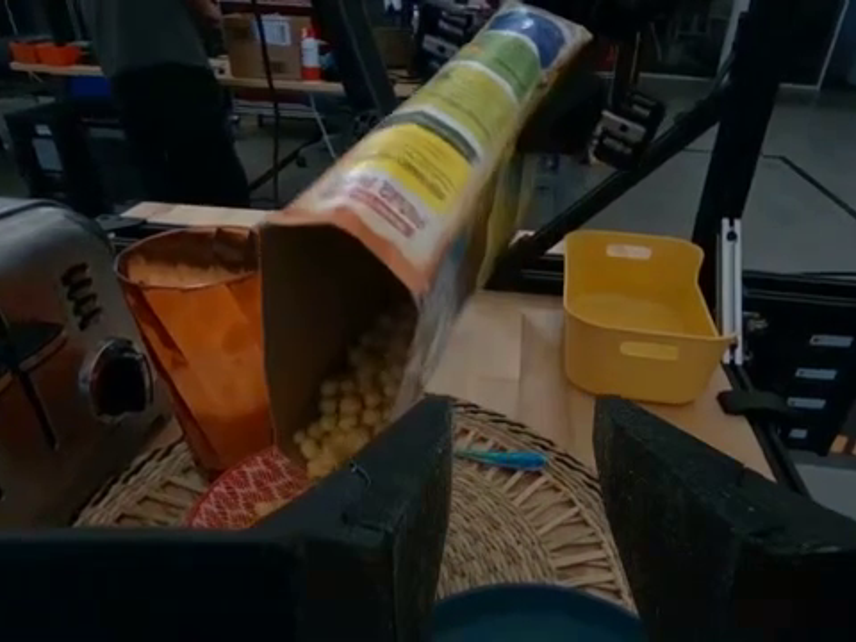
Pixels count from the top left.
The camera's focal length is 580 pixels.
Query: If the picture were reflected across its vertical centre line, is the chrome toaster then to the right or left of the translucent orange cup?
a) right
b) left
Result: a
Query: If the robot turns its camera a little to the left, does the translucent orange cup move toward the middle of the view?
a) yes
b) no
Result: a
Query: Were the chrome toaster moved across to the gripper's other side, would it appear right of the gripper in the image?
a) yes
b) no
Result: a
